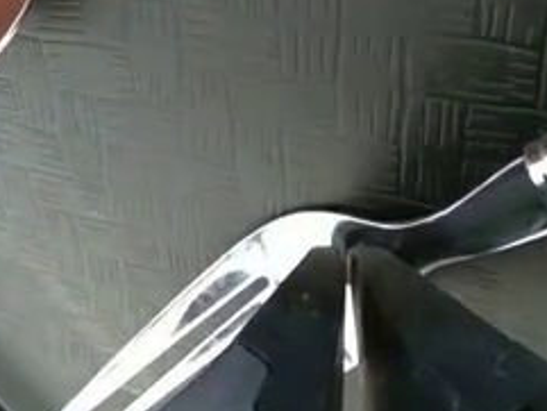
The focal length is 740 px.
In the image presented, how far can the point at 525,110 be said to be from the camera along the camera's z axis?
9.1cm

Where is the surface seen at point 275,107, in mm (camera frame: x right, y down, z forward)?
(0, -14, 105)

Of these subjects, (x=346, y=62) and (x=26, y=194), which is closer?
(x=346, y=62)

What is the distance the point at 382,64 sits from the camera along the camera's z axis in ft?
0.31

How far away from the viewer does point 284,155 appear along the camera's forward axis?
109 millimetres

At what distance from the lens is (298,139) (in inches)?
4.19

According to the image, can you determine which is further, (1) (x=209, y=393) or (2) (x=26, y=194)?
(2) (x=26, y=194)

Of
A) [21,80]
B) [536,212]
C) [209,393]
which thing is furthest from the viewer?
[21,80]

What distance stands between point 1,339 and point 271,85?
9.7cm

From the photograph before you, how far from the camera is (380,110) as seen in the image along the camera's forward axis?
0.10 meters

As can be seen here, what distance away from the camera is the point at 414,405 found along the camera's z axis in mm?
78

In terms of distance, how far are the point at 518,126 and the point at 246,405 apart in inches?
2.05

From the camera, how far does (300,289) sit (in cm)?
8.8

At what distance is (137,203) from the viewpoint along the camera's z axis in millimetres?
126

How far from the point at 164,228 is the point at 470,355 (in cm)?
6.8

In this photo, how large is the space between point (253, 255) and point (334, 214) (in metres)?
0.02

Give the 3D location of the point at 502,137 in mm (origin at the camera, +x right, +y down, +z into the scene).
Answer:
(30, -9, 94)

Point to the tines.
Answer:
(166, 348)
